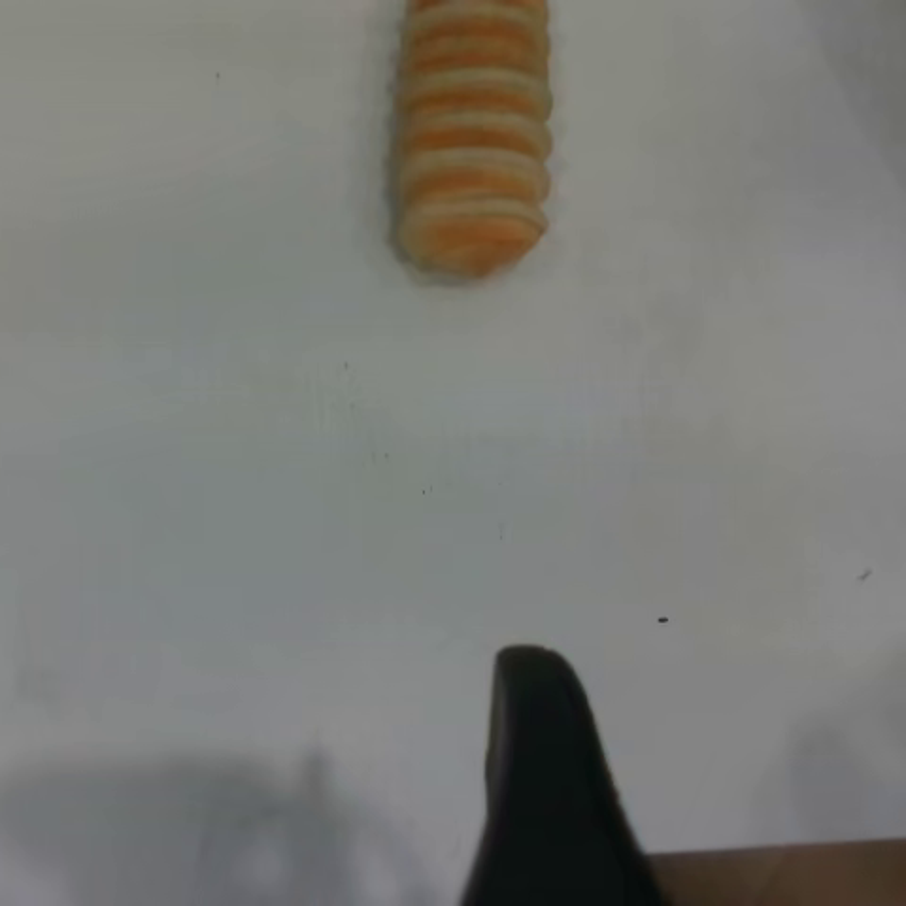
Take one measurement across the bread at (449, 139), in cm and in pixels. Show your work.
Actual size ≈ 6.6 cm
Endpoints: (391, 139), (552, 139)
Size in pixels = 552 - 391 = 161 px
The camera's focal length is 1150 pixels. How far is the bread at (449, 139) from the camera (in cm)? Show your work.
Depth = focal length * actual size / size in pixels = 1150 * 6.6 / 161 = 47.1 cm
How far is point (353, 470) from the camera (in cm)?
46.8
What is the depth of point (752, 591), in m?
0.47
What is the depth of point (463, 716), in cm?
44.8
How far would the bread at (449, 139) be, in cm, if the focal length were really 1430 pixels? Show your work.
Depth = focal length * actual size / size in pixels = 1430 * 6.6 / 161 = 58.6 cm
